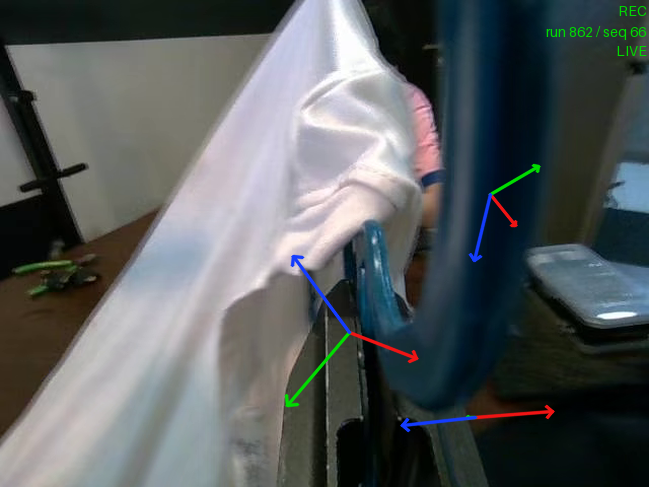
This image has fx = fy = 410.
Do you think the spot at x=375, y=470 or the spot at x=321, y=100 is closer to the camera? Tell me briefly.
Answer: The spot at x=375, y=470, it seems.
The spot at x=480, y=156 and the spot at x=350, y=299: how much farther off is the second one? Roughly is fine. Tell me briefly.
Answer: Around 4 cm, I think.
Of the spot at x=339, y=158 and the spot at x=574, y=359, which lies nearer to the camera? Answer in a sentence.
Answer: It's the spot at x=339, y=158.
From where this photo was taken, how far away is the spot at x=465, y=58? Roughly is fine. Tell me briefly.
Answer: Roughly 4 cm from the viewpoint.
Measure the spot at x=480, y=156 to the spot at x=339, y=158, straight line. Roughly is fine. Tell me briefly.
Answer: roughly 9 cm
